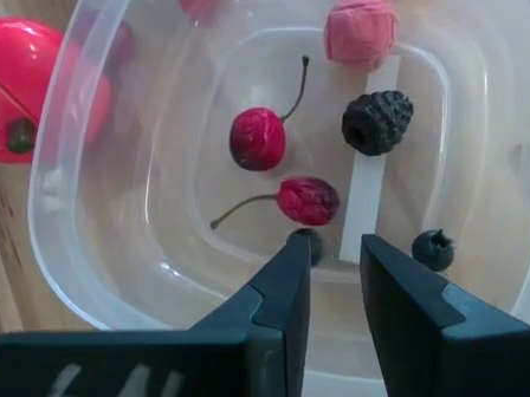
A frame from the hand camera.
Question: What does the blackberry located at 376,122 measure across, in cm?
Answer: 2.3

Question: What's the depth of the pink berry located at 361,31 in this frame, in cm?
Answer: 14.5

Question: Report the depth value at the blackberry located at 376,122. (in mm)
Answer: 138

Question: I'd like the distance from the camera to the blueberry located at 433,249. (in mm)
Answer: 142

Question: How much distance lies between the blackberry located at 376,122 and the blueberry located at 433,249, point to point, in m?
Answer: 0.051

